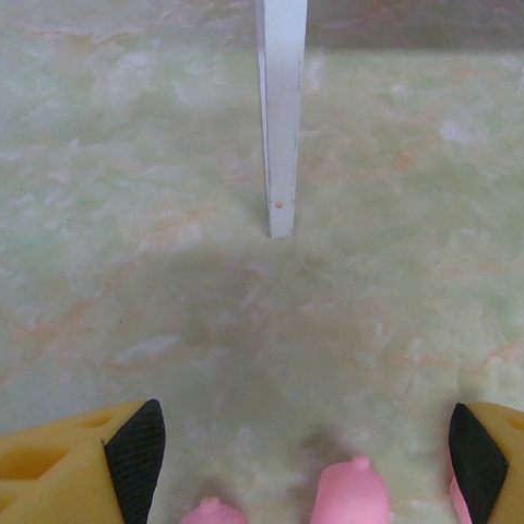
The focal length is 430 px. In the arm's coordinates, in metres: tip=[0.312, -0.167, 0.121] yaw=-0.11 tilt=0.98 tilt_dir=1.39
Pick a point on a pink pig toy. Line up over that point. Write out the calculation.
Pink pig toy: at (353, 496)
Going straight down, the gripper lands at: (286, 435)
Gap right in the picture ≈ 0.025 m
Gap up in the picture ≈ -0.022 m
Picture right, in the arm's axes = (cos(yaw), sin(yaw)) = (cos(-0.11), sin(-0.11)) = (0.994, -0.110)
Picture up, in the arm's axes = (-sin(yaw), cos(yaw)) = (0.110, 0.994)
Move = gap right × picture right + gap up × picture up = 0.025 × (0.994, -0.110) + (-0.022) × (0.110, 0.994) = (0.022, -0.025) m
Goal = tip + move = (0.312, -0.167) + (0.022, -0.025) = (0.334, -0.192) m
Distance to move = √(0.022² + (-0.025)²) = 0.033 m
Lined up before moving (within 0.02 m)? 0.033 ≥ 0.02, so no
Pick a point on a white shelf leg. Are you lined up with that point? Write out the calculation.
White shelf leg: at (280, 16)
Going straight down, the gripper lands at: (286, 435)
Gap right in the picture ≈ -0.011 m
Gap up in the picture ≈ 0.096 m
Picture right, in the arm's axes = (cos(yaw), sin(yaw)) = (cos(-0.11), sin(-0.11)) = (0.994, -0.110)
Picture up, in the arm's axes = (-sin(yaw), cos(yaw)) = (0.110, 0.994)
Move = gap right × picture right + gap up × picture up = -0.011 × (0.994, -0.110) + 0.096 × (0.110, 0.994) = (0.000, 0.097) m
Goal = tip + move = (0.312, -0.167) + (0.000, 0.097) = (0.312, -0.070) m
Distance to move = √(0.000² + 0.097²) = 0.097 m
Lined up (within 0.02 m)? 0.097 ≥ 0.02, so no
